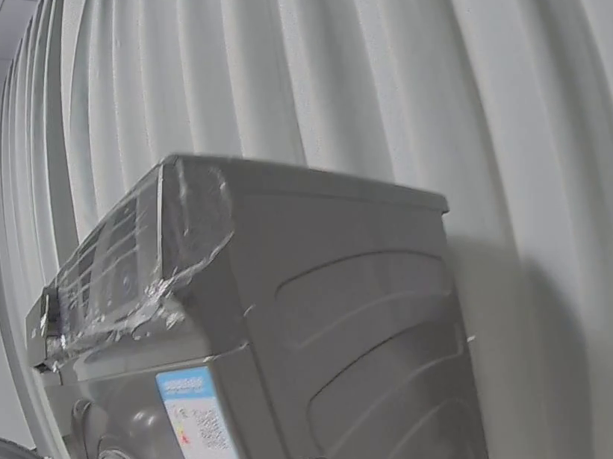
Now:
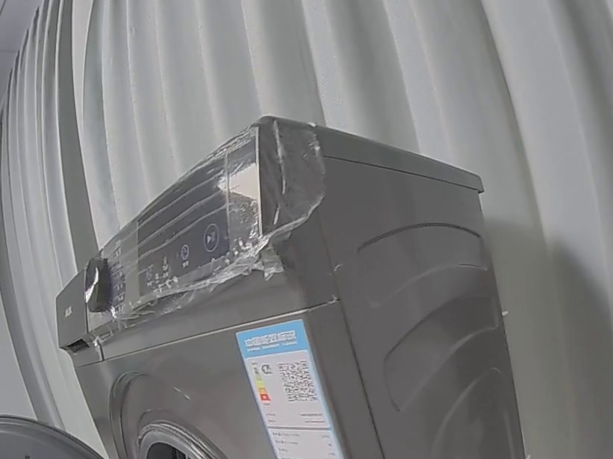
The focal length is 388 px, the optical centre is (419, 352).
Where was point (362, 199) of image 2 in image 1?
[286, 232]
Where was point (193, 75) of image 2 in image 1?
[173, 89]
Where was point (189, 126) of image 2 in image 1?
[168, 141]
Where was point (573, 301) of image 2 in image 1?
[547, 322]
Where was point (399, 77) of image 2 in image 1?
[372, 92]
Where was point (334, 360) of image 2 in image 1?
[242, 409]
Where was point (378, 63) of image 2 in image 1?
[350, 77]
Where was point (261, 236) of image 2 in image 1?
[161, 283]
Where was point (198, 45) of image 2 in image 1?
[179, 59]
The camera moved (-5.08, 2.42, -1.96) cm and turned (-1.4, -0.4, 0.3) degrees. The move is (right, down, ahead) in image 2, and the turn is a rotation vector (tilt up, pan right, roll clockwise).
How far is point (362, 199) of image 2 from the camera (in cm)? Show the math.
Match in image 1: (286, 232)
Lens distortion: too large to triangulate
Depth ~ 28.1 cm
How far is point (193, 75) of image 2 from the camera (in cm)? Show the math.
Match in image 1: (173, 89)
Lens distortion: too large to triangulate
Depth ~ 85.7 cm
